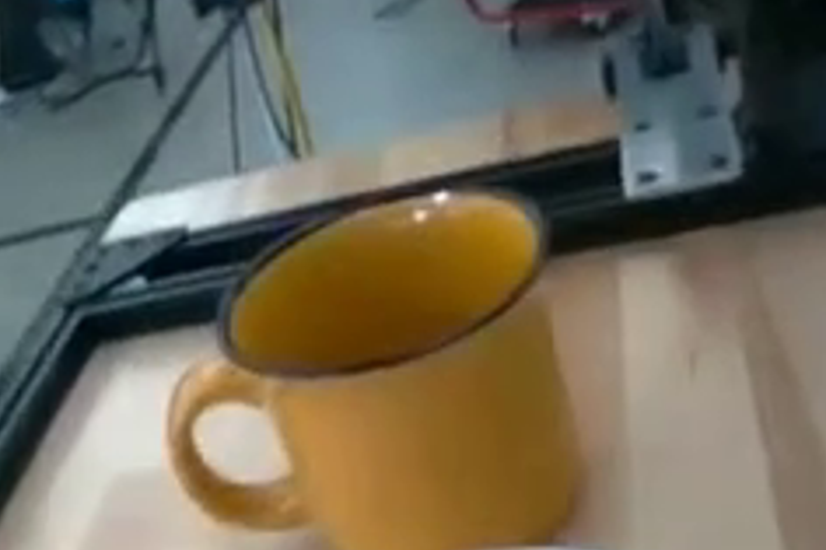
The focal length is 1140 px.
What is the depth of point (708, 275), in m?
0.469
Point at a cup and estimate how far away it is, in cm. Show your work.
Location: (400, 492)
Edge pixels: (168, 424), (558, 361)
Span in pixels = sqrt((558 - 168)^2 + (424 - 361)^2) = 395 px
Real span: about 13.1 cm
Distance from the camera = focal length * real span / span in pixels = 1140 * 13.1 / 395 = 37.8 cm
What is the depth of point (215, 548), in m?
0.436
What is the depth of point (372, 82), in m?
3.151
